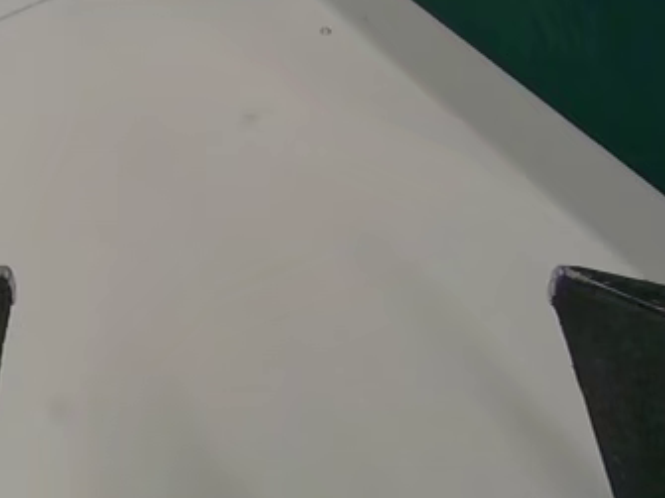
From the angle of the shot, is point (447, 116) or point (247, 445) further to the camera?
point (447, 116)

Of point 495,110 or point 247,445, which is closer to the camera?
point 247,445

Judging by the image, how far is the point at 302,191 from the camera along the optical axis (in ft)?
0.73

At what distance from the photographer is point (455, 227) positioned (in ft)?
0.70

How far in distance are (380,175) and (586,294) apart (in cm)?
13.0

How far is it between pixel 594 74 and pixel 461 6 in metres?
0.05

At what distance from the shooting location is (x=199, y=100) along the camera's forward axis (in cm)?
24.2

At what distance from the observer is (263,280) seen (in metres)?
0.20

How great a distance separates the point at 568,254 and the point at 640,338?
12.6 centimetres

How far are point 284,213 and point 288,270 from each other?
19 mm

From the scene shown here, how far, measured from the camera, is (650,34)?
19.9cm

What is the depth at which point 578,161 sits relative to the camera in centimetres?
22.9

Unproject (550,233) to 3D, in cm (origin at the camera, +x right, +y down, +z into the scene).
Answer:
(5.6, -0.4, 21.4)

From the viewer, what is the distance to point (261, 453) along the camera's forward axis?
173 mm

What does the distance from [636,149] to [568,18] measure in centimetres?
3.9

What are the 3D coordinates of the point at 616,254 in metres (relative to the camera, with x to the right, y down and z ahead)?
(0.071, 0.001, 0.211)

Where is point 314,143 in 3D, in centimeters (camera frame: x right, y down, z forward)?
(-0.6, -3.1, 23.1)

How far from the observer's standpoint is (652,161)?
219 mm

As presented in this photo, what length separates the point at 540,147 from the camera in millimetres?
231

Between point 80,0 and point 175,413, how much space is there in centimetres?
16.9
